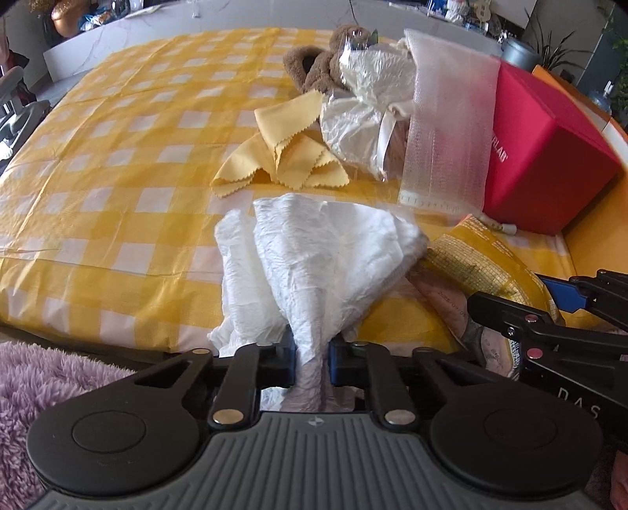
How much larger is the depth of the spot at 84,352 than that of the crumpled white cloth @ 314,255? 0.8 inches
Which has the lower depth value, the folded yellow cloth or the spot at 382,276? The spot at 382,276
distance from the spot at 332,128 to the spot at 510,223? 7.0 inches
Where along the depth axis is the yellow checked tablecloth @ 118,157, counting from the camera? 8.8 inches
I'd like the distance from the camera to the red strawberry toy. Not visible
